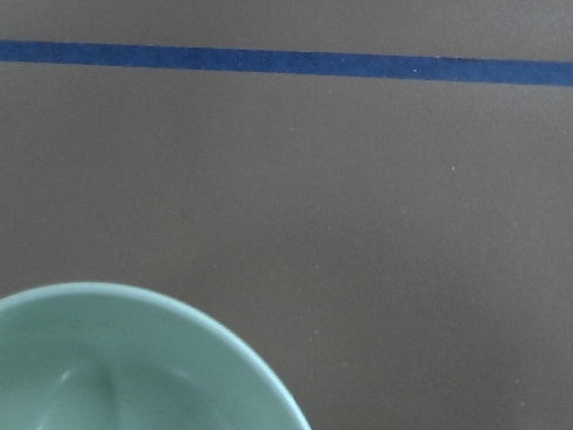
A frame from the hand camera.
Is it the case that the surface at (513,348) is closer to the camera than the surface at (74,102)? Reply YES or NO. YES
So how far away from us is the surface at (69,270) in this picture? ~0.209 m
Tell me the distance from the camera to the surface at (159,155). ~0.215 m
